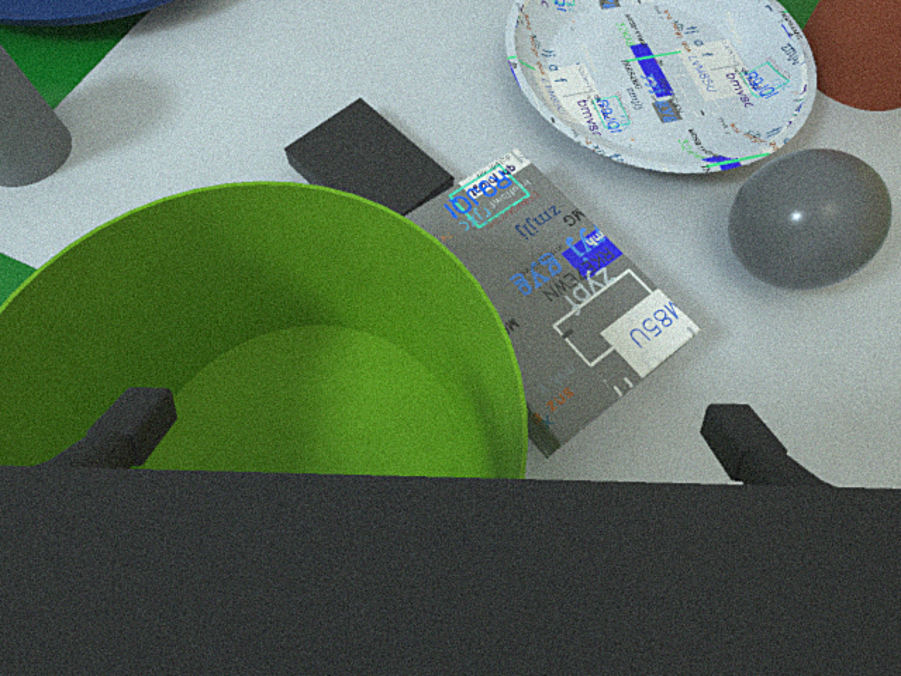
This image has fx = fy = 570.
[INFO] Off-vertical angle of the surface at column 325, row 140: 90 degrees
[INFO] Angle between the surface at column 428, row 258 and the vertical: 1 degree
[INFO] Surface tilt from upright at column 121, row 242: 1 degree
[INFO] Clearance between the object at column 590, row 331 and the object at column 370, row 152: 7 mm
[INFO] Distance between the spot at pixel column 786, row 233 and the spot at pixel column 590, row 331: 83 mm
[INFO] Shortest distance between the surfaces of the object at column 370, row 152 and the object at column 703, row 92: 51 mm
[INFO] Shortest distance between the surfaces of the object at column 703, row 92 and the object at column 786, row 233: 11 mm
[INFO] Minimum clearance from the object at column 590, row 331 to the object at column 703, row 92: 27 mm
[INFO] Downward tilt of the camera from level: 67 degrees
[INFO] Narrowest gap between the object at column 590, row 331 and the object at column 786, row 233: 41 mm
